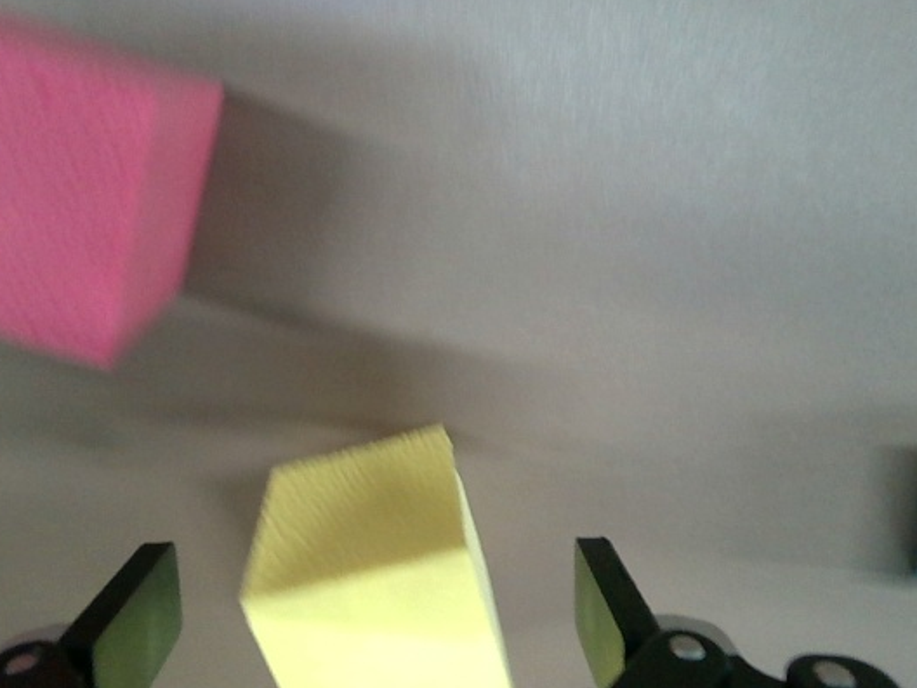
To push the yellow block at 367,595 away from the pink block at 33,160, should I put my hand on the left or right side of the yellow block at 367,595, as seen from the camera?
left
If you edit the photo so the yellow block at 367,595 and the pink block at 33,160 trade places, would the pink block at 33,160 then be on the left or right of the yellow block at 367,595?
right
